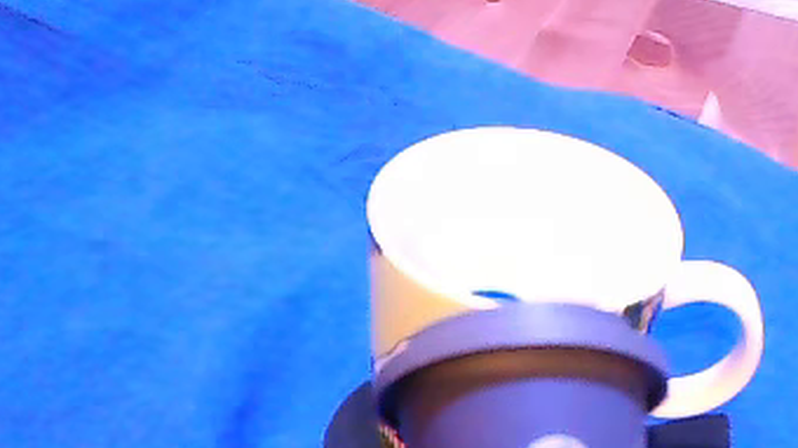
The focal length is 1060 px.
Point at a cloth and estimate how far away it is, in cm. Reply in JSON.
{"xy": [48, 303], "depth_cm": 33.1}
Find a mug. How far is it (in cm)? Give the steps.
Location: (487, 216)
Edges: (372, 235), (757, 300)
Size in the image = √((757 - 372)² + (300 - 235)²) = 390 px
Physical size ≈ 10.2 cm
Depth = focal length · physical size / size in the image = 1060 · 10.2 / 390 = 27.7 cm
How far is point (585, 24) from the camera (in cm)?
54.9
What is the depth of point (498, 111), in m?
0.408
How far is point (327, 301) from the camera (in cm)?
34.8
